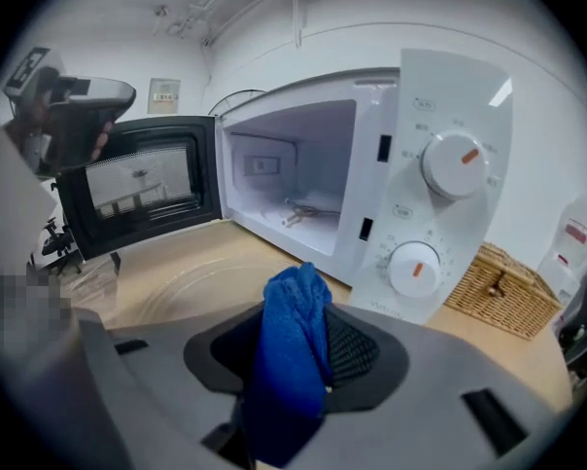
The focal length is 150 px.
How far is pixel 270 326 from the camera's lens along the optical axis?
0.282 ft

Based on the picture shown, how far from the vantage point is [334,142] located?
1.183ft

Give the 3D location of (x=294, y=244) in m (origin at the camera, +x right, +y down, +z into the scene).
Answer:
(0.002, 0.015, 0.224)

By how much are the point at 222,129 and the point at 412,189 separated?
0.349 m

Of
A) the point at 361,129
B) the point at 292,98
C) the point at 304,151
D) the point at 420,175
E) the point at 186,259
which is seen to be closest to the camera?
the point at 420,175

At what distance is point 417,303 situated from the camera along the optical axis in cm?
9.6

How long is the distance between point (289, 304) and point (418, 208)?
0.109 m

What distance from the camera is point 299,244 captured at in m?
0.217

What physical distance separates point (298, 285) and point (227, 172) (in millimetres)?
312

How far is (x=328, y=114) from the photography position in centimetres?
14.4

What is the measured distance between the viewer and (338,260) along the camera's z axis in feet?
0.580

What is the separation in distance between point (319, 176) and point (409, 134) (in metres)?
0.395

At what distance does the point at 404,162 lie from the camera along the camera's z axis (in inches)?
3.04

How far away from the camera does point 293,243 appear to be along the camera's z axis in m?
0.226

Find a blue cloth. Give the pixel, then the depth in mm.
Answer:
(293,356), 73 mm

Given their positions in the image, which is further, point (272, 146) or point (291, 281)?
point (272, 146)

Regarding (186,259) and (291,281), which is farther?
(186,259)

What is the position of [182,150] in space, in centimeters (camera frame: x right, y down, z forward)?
(-23.0, -17.3, 23.4)
